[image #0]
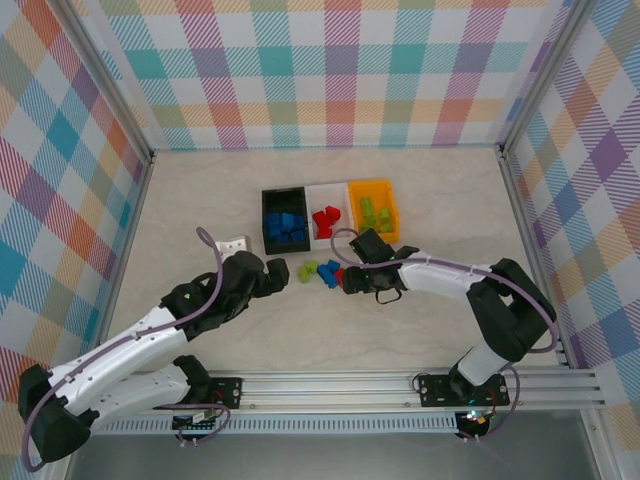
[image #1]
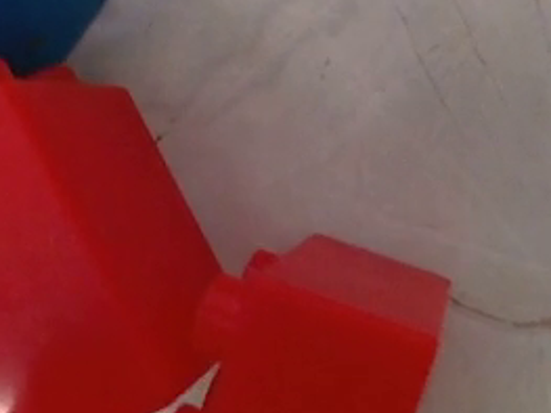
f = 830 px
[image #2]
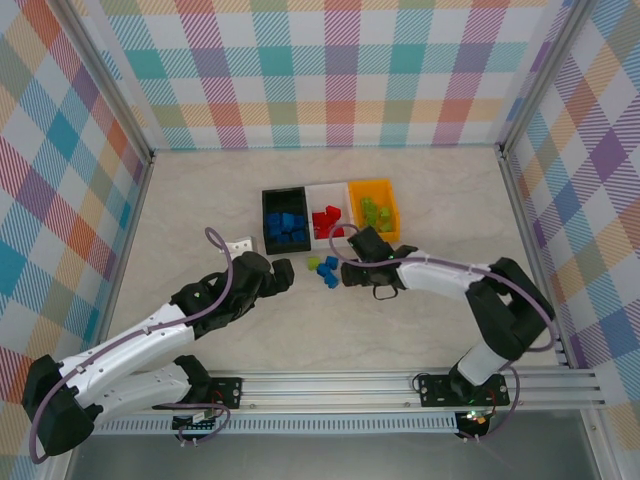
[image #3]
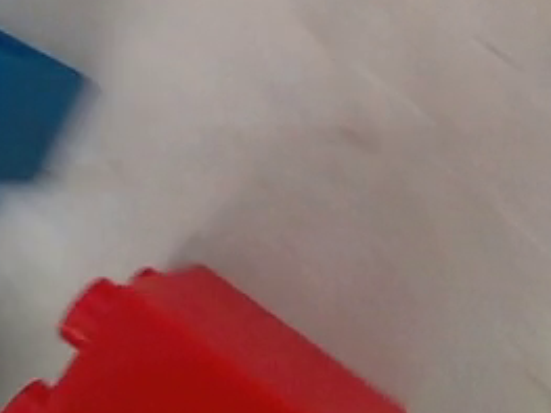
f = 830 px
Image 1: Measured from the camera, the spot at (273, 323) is 3 inches away.
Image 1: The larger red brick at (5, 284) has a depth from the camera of 3 inches.
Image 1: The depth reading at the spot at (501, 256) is 4 inches.
